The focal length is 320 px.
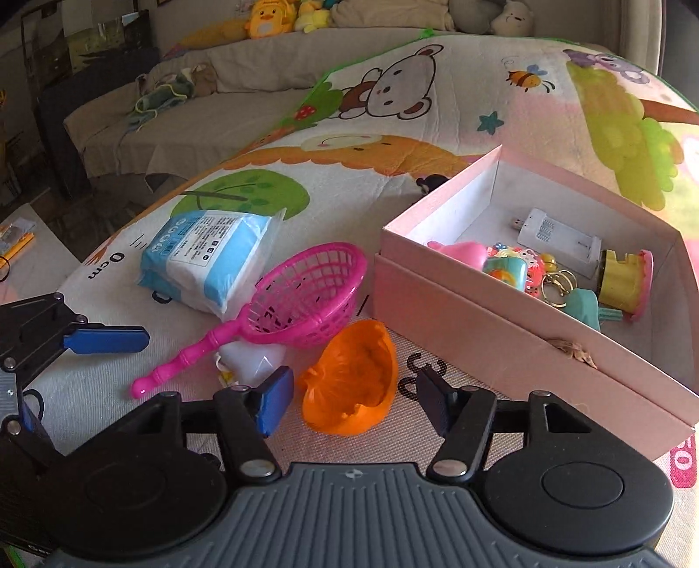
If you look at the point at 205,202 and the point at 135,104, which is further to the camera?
the point at 135,104

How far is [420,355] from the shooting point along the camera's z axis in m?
0.19

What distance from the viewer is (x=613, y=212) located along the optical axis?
8.48 inches

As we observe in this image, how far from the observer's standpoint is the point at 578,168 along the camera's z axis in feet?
1.09

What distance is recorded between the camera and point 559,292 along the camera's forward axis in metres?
0.21

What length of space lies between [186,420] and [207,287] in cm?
11.9

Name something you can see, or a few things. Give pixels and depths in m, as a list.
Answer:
- pink box (502, 323): 0.137 m
- orange shell toy (354, 385): 0.135 m
- yellow toy (622, 279): 0.177 m

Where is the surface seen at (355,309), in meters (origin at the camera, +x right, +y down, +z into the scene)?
(0.001, 0.010, 0.213)

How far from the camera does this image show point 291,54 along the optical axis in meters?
1.10

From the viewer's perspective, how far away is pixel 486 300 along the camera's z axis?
0.453 feet

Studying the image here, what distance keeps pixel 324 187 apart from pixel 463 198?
160mm

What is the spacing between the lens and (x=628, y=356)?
9.8 centimetres

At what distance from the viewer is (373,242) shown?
26.5cm

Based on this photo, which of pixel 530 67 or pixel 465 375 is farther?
pixel 530 67

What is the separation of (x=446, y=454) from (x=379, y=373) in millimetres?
74

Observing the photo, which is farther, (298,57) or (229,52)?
(229,52)

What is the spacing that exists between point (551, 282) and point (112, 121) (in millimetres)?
2257

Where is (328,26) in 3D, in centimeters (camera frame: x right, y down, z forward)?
(-10.2, -107.4, 97.6)
